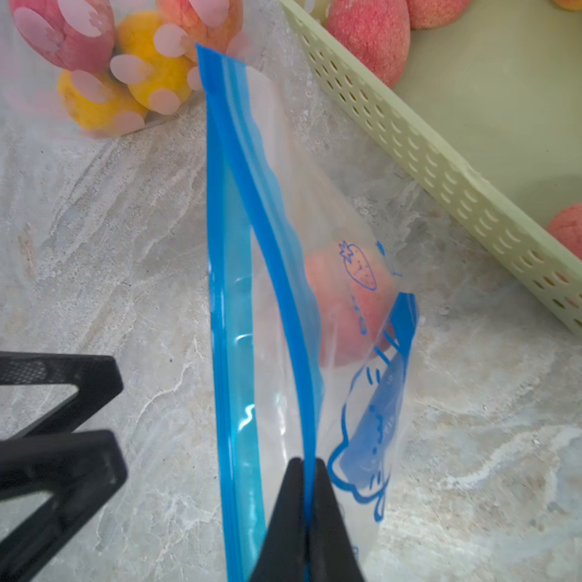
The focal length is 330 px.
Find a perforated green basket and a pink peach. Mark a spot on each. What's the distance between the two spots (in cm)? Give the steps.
Perforated green basket: at (522, 100), depth: about 23.6 cm
Pink peach: at (66, 29), depth: about 21.4 cm
Offset across the image: about 31.5 cm
Depth offset = 23.6 - 21.4 = 2.2 cm
Straight-line distance = sqrt(offset across the image^2 + depth offset^2) = sqrt(31.5^2 + 2.2^2) = 31.6 cm
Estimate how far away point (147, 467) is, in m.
0.274
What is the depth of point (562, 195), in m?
0.222
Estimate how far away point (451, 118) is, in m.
0.246
